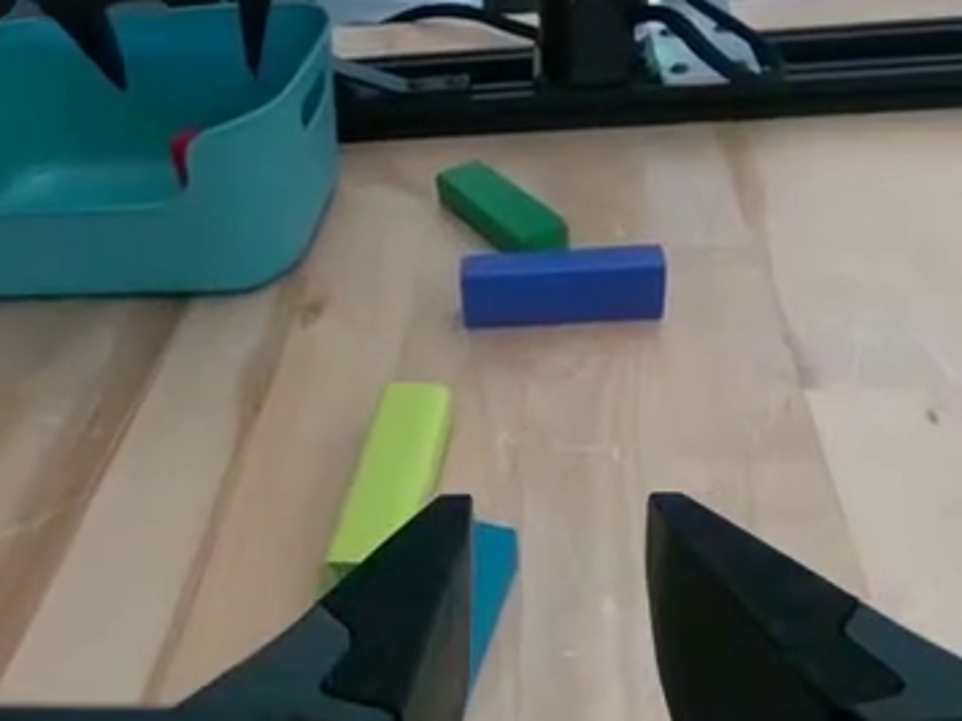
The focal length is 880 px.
1. A box must be placed so both the blue brick located at (587,282) and the yellow-green bar located at (390,495) are to its right in the image. Which one should it sit just beside, the yellow-green bar located at (390,495) or the blue brick located at (587,282)?
The yellow-green bar
2. To make the yellow-green bar located at (390,495) bump the blue brick located at (587,282) by a sideways shove, should the shove go rightward or leftward, as the camera sees it?
Rightward
